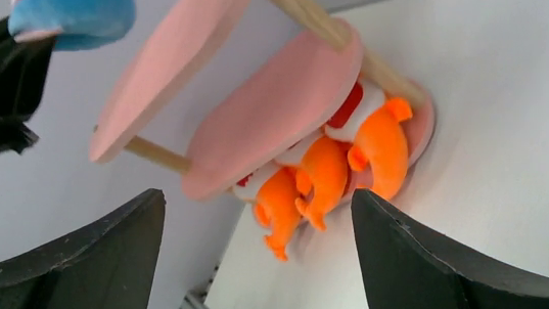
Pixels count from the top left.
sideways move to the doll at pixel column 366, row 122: Right 13.9 centimetres
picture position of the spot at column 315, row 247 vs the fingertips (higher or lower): Lower
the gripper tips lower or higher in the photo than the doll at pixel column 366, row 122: Lower
